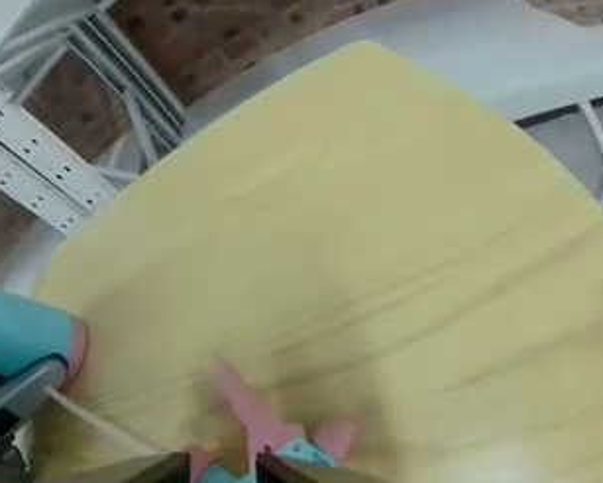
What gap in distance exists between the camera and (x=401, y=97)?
0.835 ft

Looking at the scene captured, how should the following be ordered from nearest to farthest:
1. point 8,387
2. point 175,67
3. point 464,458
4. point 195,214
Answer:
point 464,458 → point 8,387 → point 195,214 → point 175,67

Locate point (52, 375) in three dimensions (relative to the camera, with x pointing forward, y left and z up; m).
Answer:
(0.160, 0.192, -0.100)

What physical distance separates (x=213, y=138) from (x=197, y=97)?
0.724m

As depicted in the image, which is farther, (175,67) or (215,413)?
(175,67)

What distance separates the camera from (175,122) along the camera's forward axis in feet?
2.915

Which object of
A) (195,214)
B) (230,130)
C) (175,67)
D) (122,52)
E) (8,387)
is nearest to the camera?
(8,387)

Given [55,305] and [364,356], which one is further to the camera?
[55,305]

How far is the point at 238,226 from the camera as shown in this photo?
0.230 meters

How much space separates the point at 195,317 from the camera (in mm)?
190

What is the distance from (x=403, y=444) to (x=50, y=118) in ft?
4.186

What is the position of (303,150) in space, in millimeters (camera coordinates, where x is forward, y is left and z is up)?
(257, -3, 77)

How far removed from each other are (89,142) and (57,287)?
870 mm

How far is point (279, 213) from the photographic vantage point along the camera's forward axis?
0.221m

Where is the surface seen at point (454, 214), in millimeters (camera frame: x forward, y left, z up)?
(170, -86, 17)

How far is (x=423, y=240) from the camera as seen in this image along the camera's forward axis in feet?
0.551

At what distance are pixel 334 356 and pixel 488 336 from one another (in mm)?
73

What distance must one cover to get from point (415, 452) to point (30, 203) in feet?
1.779

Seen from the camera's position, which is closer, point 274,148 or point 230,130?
point 274,148

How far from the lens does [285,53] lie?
83.0 centimetres

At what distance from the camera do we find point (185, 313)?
19.6 cm

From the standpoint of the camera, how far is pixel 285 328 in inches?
6.38

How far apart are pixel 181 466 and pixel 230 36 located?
104.9cm
